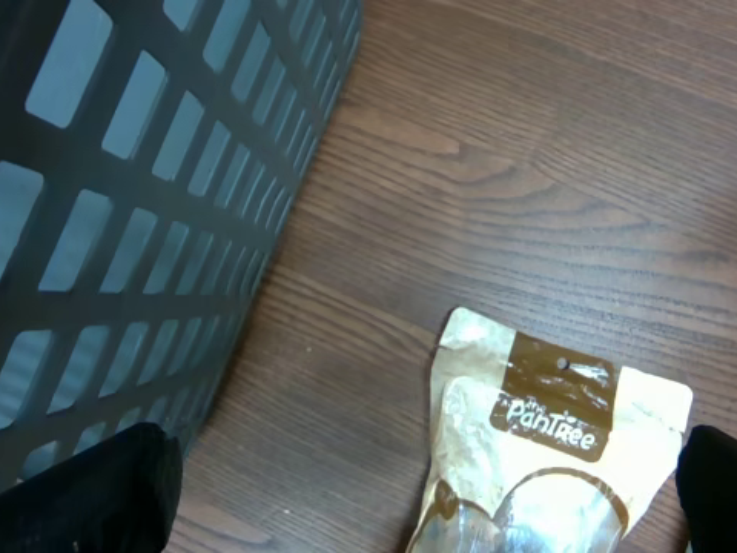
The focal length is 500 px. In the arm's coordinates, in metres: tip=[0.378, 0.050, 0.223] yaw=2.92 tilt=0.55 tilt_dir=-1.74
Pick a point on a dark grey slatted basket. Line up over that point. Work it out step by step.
Dark grey slatted basket: pixel (125, 115)
Spot straight below the gripper: (422, 364)
Gap right in the image ≈ -0.072 m
Gap up in the image ≈ 0.076 m
Image right, in the arm's axes = (cos(yaw), sin(yaw)) = (cos(2.92), sin(2.92)) = (-0.976, 0.220)
Image up, in the arm's axes = (-sin(yaw), cos(yaw)) = (-0.220, -0.976)
Move = gap right * image right + gap up * image up = -0.072 * (-0.976, 0.220) + 0.076 * (-0.220, -0.976) = (0.054, -0.090) m
New position = tip + move = (0.378, 0.050) + (0.054, -0.090) = (0.432, -0.040) m
Length of the move = sqrt(0.054^2 + (-0.090)^2) = 0.105 m
Lined up before moving (within 0.02 m)? 0.105 >= 0.02, so no
